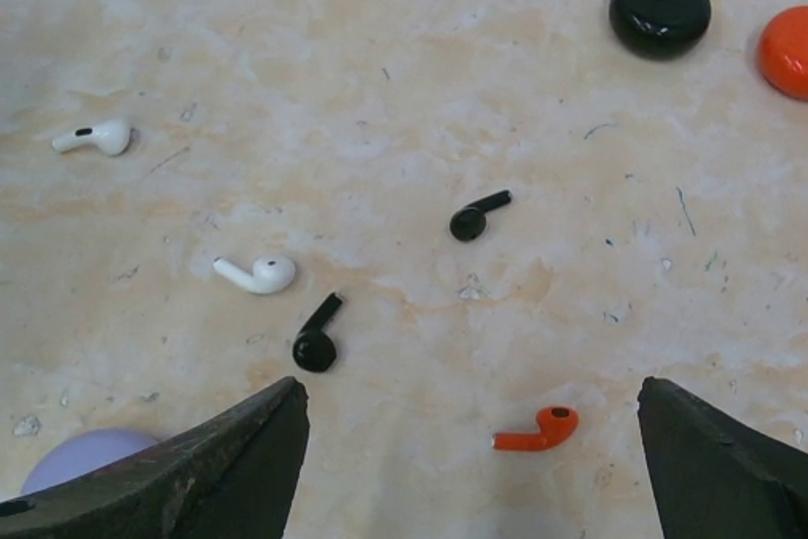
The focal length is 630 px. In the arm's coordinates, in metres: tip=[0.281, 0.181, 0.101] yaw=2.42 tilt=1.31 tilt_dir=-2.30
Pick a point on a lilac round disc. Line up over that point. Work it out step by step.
Lilac round disc: pixel (96, 450)
Spot straight below the gripper: (472, 462)
Offset right in the picture ≈ -0.125 m
Offset up in the picture ≈ -0.001 m
Picture right, in the arm's axes = (cos(yaw), sin(yaw)) = (cos(2.42), sin(2.42)) = (-0.751, 0.661)
Picture up, in the arm's axes = (-sin(yaw), cos(yaw)) = (-0.661, -0.751)
Move = offset right × picture right + offset up × picture up = -0.125 × (-0.751, 0.661) + (-0.001) × (-0.661, -0.751) = (0.095, -0.082) m
Target = tip + move = (0.281, 0.181) + (0.095, -0.082) = (0.376, 0.099) m
Length of the move = √(0.095² + (-0.082)²) = 0.125 m
Lined up before moving (within 0.02 m)? 0.125 ≥ 0.02, so no
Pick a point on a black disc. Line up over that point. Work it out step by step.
Black disc: pixel (658, 3)
Spot straight below the gripper: (472, 462)
Offset right in the picture ≈ 0.085 m
Offset up in the picture ≈ 0.211 m
Picture right, in the arm's axes = (cos(yaw), sin(yaw)) = (cos(2.42), sin(2.42)) = (-0.751, 0.661)
Picture up, in the arm's axes = (-sin(yaw), cos(yaw)) = (-0.661, -0.751)
Move = offset right × picture right + offset up × picture up = 0.085 × (-0.751, 0.661) + 0.211 × (-0.661, -0.751) = (-0.203, -0.102) m
Target = tip + move = (0.281, 0.181) + (-0.203, -0.102) = (0.078, 0.079) m
Length of the move = √((-0.203)² + (-0.102)²) = 0.227 m
Lined up before moving (within 0.02 m)? 0.227 ≥ 0.02, so no
